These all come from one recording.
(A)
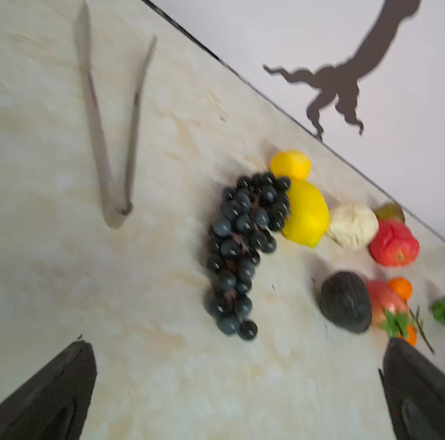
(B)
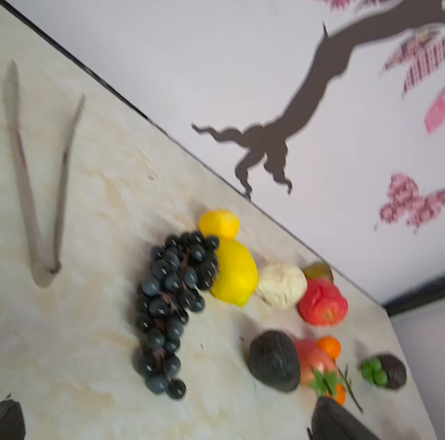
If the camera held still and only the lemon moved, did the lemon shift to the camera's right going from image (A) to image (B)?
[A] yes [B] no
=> B
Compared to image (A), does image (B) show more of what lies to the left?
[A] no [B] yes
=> A
